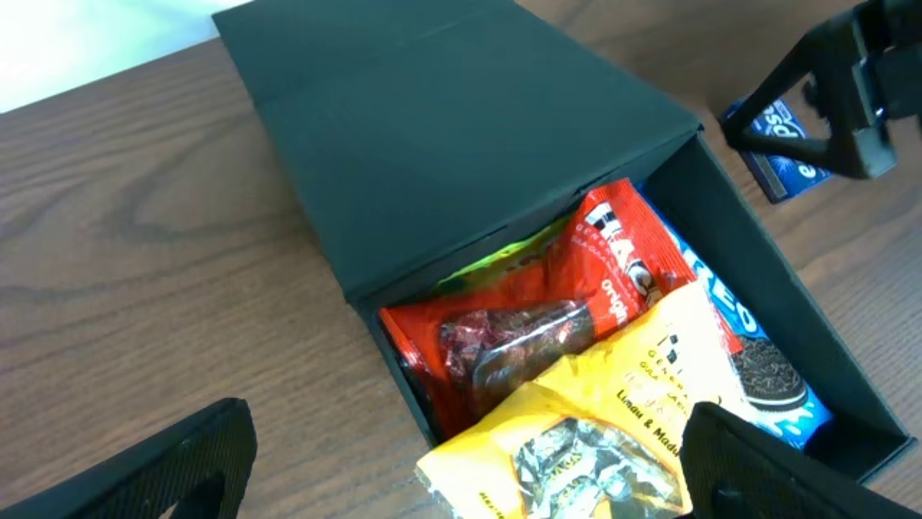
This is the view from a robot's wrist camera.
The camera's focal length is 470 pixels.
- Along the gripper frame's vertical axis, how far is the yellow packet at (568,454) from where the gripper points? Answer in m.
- You'd move 0.084 meters down.
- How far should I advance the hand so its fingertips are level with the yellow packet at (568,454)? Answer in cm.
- 6.7 centimeters forward.
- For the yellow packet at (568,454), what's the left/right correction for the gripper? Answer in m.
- 0.043 meters to the right, approximately.
